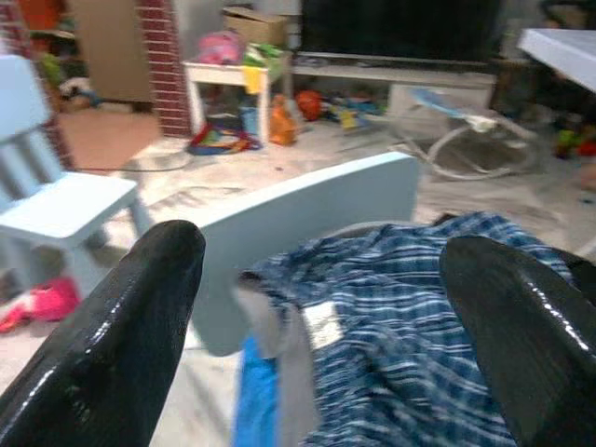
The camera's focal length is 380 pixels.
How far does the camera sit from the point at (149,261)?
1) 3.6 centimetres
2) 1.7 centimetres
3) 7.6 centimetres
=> 3
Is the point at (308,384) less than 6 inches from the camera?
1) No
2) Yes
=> 1
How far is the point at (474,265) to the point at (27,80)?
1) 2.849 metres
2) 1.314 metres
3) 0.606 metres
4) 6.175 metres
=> 2
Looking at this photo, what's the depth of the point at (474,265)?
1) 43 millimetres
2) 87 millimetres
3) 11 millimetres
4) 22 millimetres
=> 2
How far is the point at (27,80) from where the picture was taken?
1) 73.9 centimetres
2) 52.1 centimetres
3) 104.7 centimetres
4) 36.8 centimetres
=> 3
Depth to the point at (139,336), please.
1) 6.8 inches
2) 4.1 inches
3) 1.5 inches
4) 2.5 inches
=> 4
